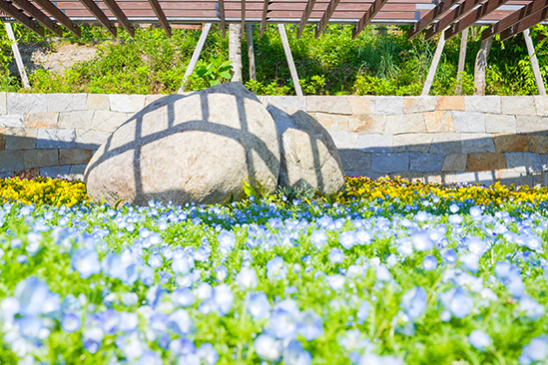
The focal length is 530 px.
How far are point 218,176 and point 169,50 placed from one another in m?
6.94

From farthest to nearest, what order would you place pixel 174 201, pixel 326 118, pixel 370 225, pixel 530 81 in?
pixel 530 81 → pixel 326 118 → pixel 174 201 → pixel 370 225

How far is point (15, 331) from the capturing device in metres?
0.90

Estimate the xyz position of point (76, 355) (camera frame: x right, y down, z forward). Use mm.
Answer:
(-379, 331, 997)

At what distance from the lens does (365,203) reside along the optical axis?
4349mm

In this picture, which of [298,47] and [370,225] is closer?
[370,225]

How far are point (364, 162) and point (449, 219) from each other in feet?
19.5

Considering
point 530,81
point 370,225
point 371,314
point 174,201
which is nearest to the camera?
point 371,314

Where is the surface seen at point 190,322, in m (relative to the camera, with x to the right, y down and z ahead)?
(-0.17, 0.27, 1.04)

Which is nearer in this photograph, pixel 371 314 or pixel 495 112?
pixel 371 314

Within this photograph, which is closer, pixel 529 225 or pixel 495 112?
pixel 529 225

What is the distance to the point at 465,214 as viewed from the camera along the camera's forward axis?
11.2ft

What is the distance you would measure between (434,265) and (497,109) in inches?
306

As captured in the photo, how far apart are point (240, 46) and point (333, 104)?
211cm

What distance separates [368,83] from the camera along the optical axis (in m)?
9.95

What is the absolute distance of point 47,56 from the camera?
42.0 feet

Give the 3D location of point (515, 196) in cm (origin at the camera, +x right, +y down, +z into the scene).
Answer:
(275, 15, 637)

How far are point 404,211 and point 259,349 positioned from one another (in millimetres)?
2986

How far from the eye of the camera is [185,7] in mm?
6241

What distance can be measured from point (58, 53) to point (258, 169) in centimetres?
1004

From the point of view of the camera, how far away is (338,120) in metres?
8.44

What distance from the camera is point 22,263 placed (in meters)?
1.19

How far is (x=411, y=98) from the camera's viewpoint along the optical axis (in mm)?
8472
